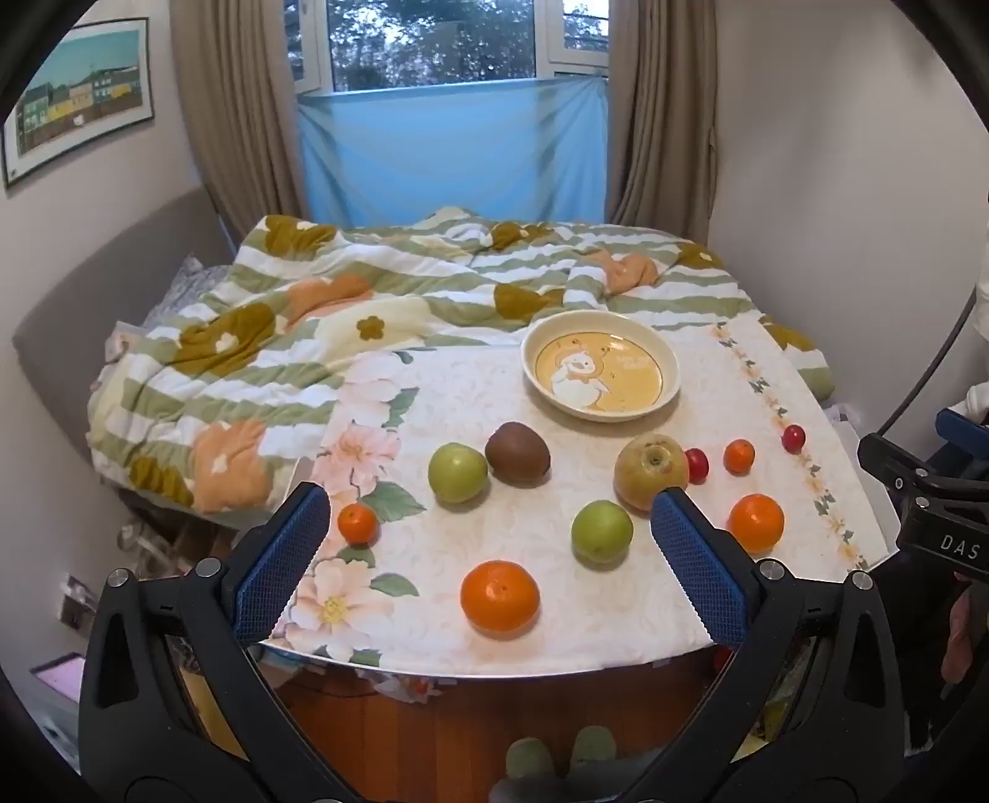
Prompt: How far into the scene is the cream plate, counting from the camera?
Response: 47.7 centimetres

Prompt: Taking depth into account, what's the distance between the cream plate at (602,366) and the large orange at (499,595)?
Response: 32.3 centimetres

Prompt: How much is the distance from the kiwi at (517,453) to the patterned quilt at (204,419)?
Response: 75.5 centimetres

